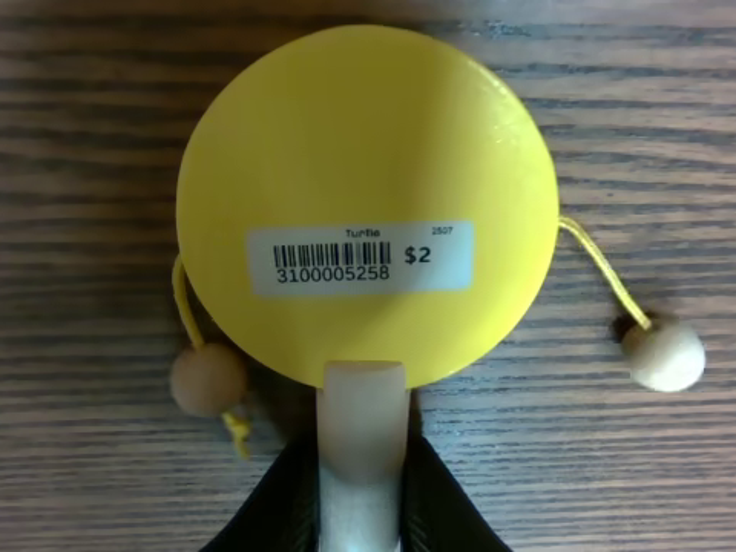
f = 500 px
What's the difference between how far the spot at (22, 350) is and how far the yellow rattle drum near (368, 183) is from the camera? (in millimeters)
22 mm
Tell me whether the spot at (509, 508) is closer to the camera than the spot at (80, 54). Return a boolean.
false
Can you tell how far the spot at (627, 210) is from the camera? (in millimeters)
78 mm
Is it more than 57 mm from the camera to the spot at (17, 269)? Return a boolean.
true
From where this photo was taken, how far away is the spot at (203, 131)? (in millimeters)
62 mm
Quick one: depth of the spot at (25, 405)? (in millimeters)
90 mm
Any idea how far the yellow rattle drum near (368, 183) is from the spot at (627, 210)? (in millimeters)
44 mm
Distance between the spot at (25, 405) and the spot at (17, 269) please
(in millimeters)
28 mm
